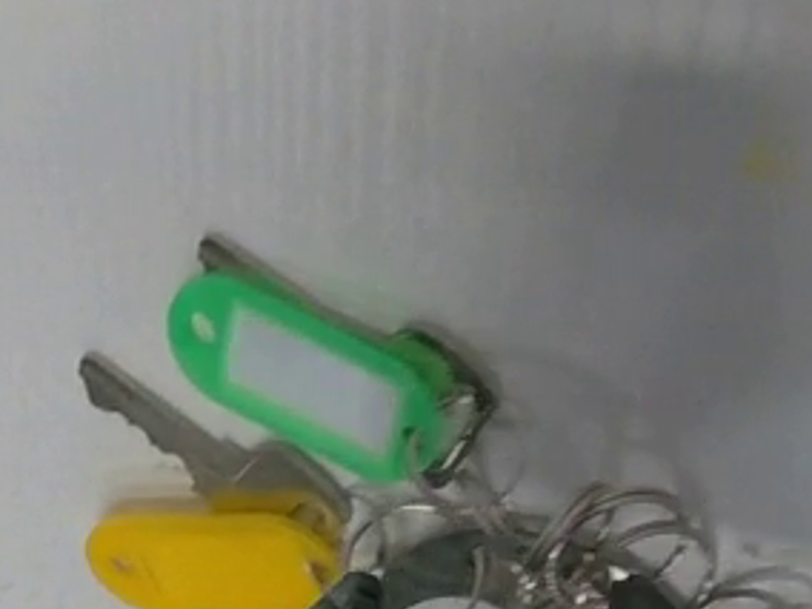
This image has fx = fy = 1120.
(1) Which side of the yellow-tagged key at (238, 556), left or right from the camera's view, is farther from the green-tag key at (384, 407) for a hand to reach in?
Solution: Left.
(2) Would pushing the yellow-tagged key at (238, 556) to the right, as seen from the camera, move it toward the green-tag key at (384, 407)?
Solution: Yes.
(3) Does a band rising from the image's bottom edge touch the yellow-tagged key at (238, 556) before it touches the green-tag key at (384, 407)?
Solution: Yes.
